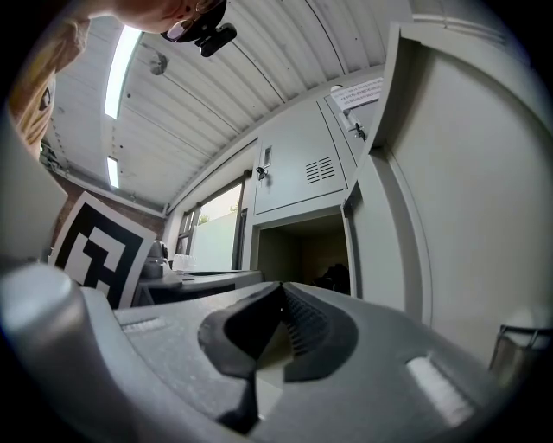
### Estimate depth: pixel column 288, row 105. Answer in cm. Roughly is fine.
The depth is 117 cm.

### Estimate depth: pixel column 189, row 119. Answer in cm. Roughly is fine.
The depth is 130 cm.

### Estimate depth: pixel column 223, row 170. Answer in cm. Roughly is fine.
The depth is 189 cm.

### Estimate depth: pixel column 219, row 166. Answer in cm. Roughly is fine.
The depth is 193 cm.

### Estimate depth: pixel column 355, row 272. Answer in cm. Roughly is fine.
The depth is 19 cm.

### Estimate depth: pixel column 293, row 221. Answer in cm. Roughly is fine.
The depth is 32 cm.

